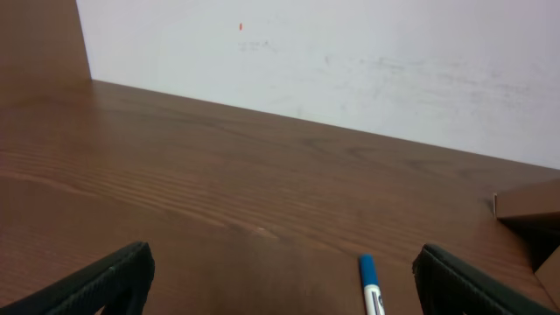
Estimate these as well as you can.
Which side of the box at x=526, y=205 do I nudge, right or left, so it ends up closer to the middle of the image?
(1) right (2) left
1
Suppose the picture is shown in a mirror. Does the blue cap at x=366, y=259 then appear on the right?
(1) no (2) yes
1
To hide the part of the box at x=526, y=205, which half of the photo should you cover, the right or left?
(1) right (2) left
1
